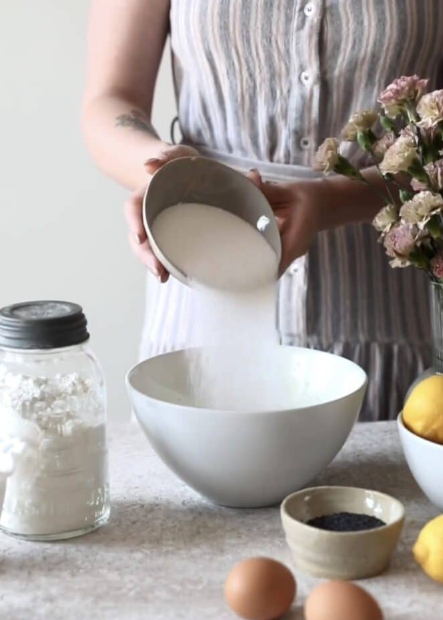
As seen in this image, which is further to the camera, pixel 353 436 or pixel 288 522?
pixel 353 436

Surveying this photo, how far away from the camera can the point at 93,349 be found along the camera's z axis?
225cm

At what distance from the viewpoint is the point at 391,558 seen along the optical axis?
85 cm

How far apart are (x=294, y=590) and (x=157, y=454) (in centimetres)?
28

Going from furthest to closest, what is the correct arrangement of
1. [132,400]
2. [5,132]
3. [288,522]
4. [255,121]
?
[5,132] → [255,121] → [132,400] → [288,522]

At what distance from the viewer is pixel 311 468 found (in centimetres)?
95

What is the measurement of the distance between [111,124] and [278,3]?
0.28m

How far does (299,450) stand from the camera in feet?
3.05

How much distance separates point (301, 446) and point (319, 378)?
6.7 inches

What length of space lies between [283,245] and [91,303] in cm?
118

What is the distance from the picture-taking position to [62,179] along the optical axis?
2.16m

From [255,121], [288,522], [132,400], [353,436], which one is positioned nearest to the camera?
[288,522]

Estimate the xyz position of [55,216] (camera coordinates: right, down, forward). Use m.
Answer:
(-0.36, -0.20, 2.18)

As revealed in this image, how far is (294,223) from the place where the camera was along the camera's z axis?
1.13 metres

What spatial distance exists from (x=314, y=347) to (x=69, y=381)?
0.56m

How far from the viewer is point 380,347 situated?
140 centimetres

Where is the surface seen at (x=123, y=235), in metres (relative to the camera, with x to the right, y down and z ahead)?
(-0.22, -0.16, 2.20)

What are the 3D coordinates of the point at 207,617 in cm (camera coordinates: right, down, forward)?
(-1, 23, 75)

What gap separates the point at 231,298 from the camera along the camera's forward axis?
1.06 meters

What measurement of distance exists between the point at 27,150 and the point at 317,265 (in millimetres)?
958

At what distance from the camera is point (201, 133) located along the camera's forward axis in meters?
1.44

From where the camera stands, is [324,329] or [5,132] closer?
[324,329]

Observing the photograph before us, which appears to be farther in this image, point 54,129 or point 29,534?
point 54,129
